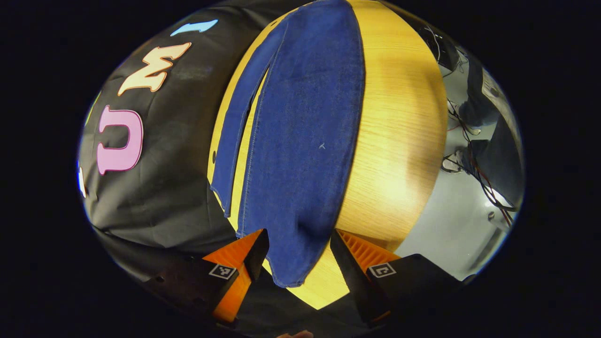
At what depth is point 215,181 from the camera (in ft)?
1.624

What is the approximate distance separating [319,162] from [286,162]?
0.056 m

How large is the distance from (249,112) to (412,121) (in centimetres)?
32.2

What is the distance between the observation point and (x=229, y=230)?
75.1 centimetres

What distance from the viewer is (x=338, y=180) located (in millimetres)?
142

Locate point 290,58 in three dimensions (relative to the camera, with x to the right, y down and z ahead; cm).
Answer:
(-1.7, -23.6, 20.2)

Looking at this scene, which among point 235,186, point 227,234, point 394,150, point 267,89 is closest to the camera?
point 394,150

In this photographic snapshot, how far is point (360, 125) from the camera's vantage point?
0.127 meters

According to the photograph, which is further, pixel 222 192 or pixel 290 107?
pixel 222 192

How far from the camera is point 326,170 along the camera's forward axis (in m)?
0.152

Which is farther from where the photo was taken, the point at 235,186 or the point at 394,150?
the point at 235,186

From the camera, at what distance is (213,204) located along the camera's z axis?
72.6 centimetres

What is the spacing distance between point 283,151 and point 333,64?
15.2 cm

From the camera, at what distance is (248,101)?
0.316m

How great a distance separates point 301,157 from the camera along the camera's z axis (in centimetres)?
17.8

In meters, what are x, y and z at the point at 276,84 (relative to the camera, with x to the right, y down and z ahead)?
(-0.042, -0.178, 0.226)

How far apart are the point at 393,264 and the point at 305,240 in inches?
4.74

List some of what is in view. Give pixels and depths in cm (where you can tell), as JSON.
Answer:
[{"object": "light wooden table", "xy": [399, 131], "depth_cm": 10.1}, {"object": "grey floor", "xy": [450, 220]}]
